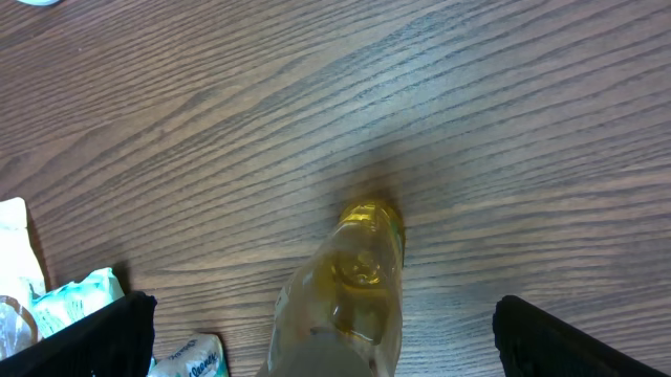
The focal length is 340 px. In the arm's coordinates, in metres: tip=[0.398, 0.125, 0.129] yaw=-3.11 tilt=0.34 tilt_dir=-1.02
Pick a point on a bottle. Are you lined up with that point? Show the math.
Bottle: pixel (356, 283)
Spot straight below the gripper: (331, 311)
Gap right in the picture: about 0.005 m
Gap up in the picture: about 0.002 m
Picture right, in the arm's axes = (cos(yaw), sin(yaw)) = (cos(-3.11), sin(-3.11)) = (-1.000, -0.032)
Picture up, in the arm's axes = (-sin(yaw), cos(yaw)) = (0.032, -1.000)
Move = gap right * picture right + gap up * picture up = 0.005 * (-1.000, -0.032) + 0.002 * (0.032, -1.000) = (-0.005, -0.002) m
Goal = tip + move = (0.398, 0.125) + (-0.005, -0.002) = (0.393, 0.123) m
Distance to move = sqrt((-0.005)^2 + (-0.002)^2) = 0.005 m
Lined up (within 0.02 m)? 0.005 < 0.02, so yes
